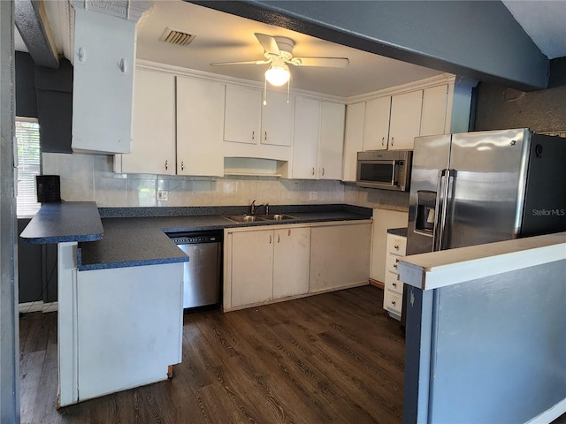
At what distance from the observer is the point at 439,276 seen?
1270 mm

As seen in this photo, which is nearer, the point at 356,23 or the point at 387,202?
the point at 356,23

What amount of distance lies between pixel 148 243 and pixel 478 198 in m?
2.28

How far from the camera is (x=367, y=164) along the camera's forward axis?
372cm

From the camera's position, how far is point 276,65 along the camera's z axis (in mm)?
2396

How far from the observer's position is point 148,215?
11.3ft

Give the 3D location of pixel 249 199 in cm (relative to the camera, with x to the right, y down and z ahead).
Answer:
(-38, -15, 398)

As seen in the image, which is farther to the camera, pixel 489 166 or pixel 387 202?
pixel 387 202

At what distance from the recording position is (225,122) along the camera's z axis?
344 centimetres

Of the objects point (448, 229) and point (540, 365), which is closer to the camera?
point (540, 365)

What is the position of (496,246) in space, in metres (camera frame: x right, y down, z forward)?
(1.06, 0.17, 1.71)

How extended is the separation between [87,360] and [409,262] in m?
1.90

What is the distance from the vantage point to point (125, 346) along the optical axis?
2113mm

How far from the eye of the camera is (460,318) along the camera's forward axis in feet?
4.78

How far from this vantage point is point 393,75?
312 centimetres

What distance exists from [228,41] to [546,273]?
2.41 m

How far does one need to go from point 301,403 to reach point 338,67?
2.40 metres

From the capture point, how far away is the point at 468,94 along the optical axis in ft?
10.2

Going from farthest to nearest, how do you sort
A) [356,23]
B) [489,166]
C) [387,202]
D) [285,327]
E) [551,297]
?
[387,202], [285,327], [489,166], [551,297], [356,23]

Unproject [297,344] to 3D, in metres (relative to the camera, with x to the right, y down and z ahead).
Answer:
(0.12, 1.08, 2.79)

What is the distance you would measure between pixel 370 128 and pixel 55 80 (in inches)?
123

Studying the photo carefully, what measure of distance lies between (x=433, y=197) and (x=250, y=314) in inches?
77.4

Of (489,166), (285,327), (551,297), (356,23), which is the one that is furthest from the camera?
(285,327)
